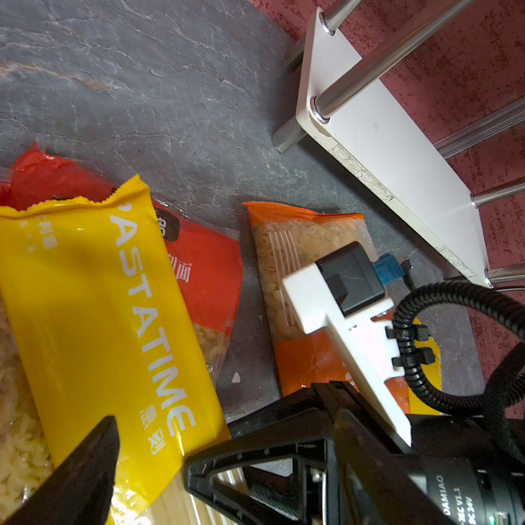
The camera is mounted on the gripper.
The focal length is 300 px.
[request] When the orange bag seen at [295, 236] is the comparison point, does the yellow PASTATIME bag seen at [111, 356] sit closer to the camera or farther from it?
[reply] Closer
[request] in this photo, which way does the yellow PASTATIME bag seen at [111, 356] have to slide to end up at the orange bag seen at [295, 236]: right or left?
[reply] Right
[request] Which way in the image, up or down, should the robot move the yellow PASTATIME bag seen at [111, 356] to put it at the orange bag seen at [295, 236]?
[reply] Up
